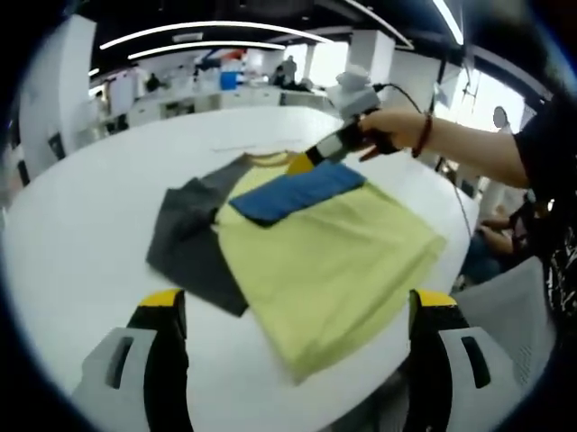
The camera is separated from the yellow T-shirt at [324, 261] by 9.4 in.
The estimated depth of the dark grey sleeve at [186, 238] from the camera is 9.1 in.
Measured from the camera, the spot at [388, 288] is 8.3 in away.
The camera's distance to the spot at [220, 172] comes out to 14.7 in.
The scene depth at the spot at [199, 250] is 8.8 in.
